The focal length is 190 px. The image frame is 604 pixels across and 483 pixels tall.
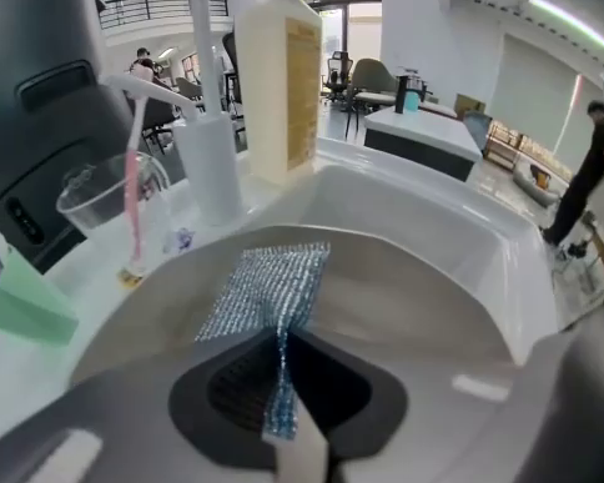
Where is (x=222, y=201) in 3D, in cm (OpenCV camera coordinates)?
(-8.4, -4.3, 18.6)

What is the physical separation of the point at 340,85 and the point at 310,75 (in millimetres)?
4427

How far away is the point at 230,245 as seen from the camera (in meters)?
0.187

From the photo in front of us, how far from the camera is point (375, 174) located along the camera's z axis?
0.283 metres

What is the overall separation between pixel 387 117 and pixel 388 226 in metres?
0.601

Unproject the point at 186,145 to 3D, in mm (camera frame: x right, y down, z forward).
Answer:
(-98, -84, 133)

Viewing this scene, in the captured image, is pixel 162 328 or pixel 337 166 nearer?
pixel 162 328

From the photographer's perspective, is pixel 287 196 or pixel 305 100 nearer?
pixel 305 100

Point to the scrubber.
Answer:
(270, 291)

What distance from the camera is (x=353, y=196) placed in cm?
30.6

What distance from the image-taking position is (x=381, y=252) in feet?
0.646

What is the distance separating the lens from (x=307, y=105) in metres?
0.204

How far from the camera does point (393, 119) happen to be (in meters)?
0.625

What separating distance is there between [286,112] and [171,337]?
261 millimetres

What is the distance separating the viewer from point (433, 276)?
0.169 m

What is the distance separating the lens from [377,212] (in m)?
0.296

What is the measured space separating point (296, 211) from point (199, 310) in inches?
7.32

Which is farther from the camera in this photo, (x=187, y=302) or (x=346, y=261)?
(x=346, y=261)
